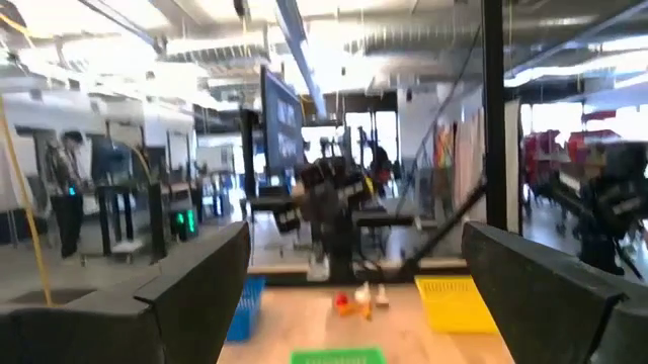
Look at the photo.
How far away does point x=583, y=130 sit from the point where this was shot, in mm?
Approximately 3995 mm.
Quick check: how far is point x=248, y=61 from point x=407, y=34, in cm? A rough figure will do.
Approximately 198 cm.
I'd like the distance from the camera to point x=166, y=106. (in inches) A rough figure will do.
Approximately 183 in.
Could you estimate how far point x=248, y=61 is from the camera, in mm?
Approximately 4116 mm.
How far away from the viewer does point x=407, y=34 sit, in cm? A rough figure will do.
Approximately 393 cm.
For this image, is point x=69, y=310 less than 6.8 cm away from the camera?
Yes.
